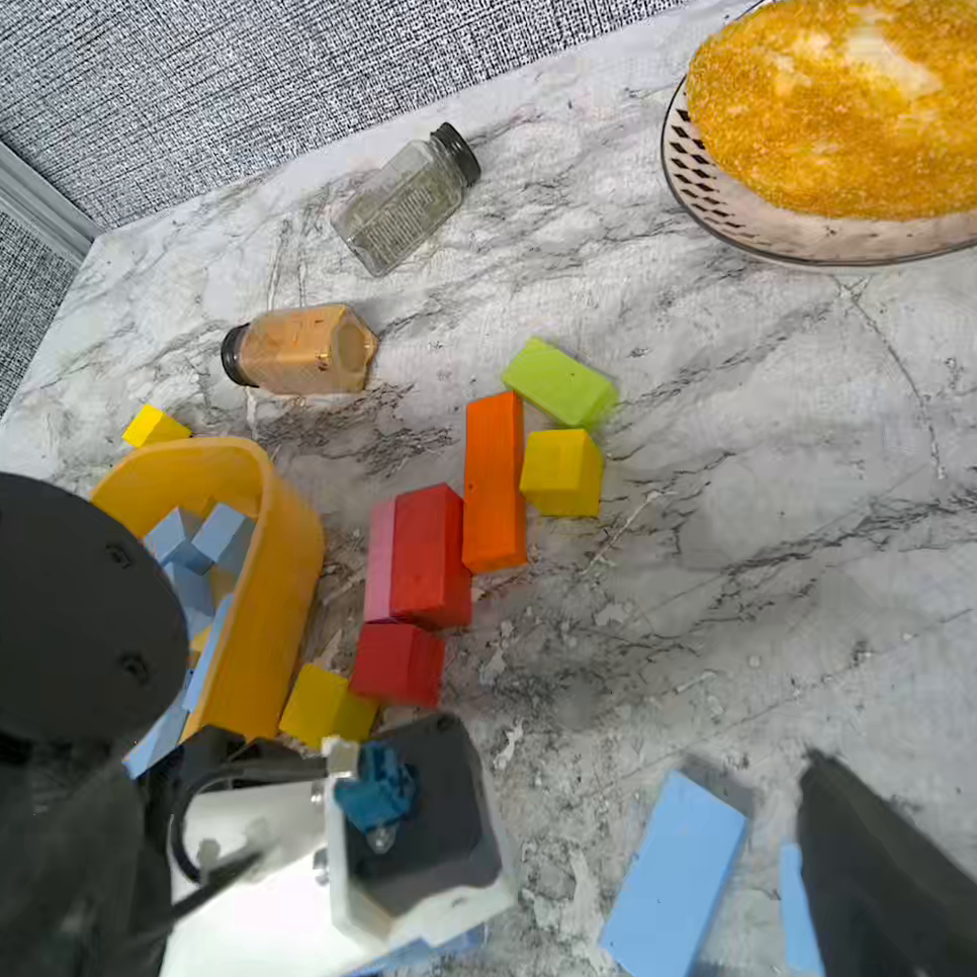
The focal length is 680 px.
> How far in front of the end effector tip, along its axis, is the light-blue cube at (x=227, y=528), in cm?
27.2
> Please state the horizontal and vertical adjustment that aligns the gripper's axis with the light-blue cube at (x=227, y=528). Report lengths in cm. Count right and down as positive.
(-14.7, 14.7)
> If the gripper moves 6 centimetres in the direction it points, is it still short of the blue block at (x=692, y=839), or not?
Yes
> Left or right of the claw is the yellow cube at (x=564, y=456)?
right
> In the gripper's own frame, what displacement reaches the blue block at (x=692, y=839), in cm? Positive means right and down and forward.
(7.7, 14.2, 9.0)
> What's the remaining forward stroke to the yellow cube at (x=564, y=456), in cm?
21.8
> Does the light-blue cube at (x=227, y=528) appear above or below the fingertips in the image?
Above
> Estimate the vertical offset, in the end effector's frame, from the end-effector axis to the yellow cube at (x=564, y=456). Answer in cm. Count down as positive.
7.0
